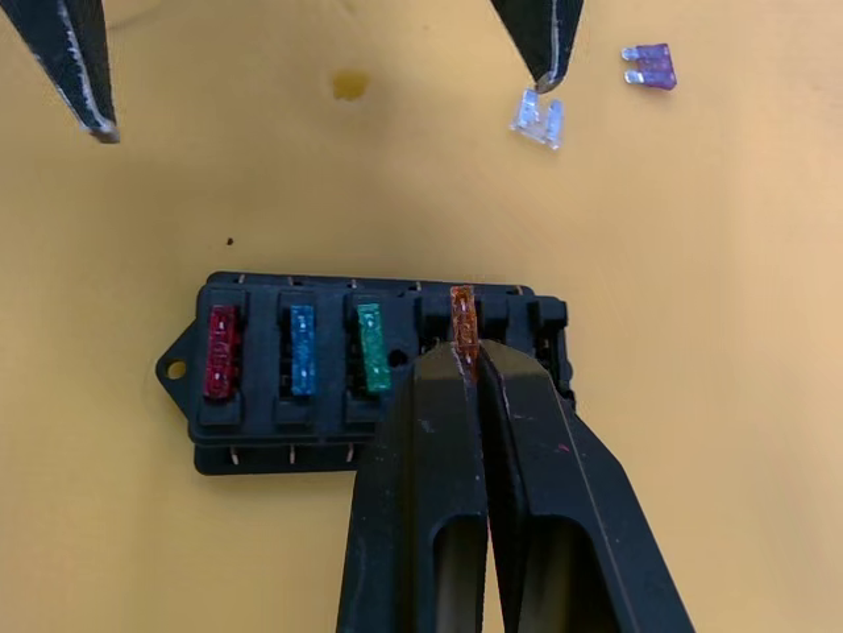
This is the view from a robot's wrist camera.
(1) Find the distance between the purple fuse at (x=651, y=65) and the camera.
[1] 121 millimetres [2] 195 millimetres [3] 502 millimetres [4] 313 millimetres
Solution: 2
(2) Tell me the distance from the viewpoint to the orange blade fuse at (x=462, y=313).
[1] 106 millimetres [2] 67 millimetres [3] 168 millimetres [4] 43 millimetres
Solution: 1
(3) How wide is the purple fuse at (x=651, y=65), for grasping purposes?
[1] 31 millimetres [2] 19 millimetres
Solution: 2
